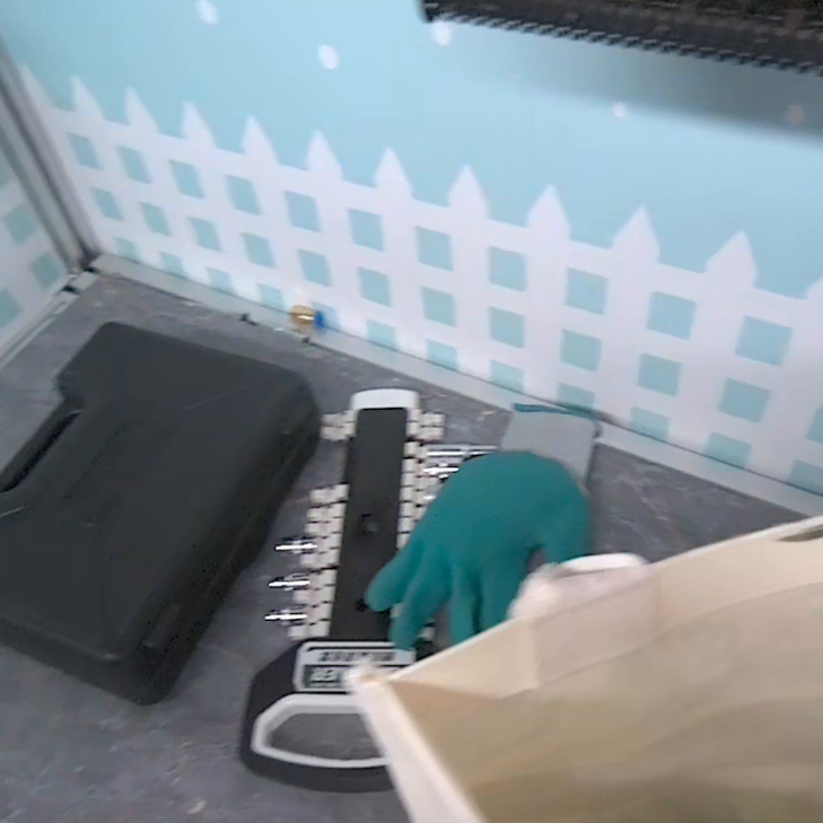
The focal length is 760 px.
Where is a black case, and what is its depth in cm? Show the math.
Position in the image: (89, 556)
Edge pixels: (18, 649), (208, 348)
Span in the image = √((208 − 18)² + (649 − 348)²) = 356 px
Real span ≈ 23.0 cm
Distance = focal length × real span / span in the image = 760 × 23.0 / 356 = 49.1 cm
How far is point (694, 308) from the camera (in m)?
0.49
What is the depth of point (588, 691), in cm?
23.0
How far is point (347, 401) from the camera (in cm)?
60.9
